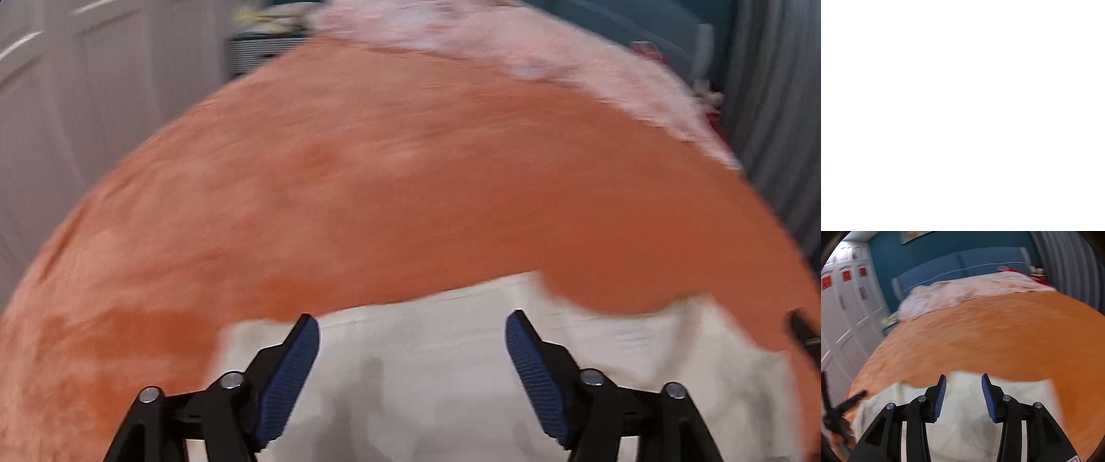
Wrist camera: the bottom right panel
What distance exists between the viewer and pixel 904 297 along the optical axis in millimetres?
1252

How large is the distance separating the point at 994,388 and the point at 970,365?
0.196 meters

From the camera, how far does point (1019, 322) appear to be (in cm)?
39.6

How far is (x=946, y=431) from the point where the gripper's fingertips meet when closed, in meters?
0.104

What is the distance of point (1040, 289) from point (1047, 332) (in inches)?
33.60

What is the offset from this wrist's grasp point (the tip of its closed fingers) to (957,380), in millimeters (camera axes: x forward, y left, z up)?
(86, 14, -24)

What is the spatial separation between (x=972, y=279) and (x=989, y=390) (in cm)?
113.9

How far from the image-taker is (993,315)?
0.502 meters

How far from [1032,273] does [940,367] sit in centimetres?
188.8

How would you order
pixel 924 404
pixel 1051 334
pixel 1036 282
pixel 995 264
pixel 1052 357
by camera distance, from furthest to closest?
pixel 995 264 > pixel 1036 282 > pixel 1051 334 > pixel 1052 357 > pixel 924 404

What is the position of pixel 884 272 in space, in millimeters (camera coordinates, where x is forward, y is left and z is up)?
(1115, 1314, 1276)

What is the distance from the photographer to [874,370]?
40.7 cm

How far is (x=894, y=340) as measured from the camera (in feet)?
2.123

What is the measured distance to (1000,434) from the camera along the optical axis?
11.8cm

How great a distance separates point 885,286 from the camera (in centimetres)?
126.8

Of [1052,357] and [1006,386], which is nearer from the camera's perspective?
[1006,386]

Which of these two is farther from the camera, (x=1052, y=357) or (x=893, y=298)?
(x=893, y=298)

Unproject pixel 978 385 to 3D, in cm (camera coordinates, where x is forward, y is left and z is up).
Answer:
(19.1, -2.8, -6.4)

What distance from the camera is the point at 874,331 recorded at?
47.90 inches

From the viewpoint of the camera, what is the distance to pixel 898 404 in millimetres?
208

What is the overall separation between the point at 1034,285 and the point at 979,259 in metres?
0.767

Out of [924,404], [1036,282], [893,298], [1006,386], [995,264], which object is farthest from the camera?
[893,298]

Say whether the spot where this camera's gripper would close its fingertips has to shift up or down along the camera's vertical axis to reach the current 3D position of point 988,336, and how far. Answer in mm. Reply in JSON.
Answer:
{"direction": "up", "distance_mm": 82}

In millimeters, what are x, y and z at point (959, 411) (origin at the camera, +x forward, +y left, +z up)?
(169, 8, -105)

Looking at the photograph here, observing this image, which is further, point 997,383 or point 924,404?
point 997,383

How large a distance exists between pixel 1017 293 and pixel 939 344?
86.7 centimetres

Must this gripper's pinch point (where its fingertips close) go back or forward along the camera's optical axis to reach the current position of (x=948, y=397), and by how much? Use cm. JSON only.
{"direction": "forward", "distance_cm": 7.1}
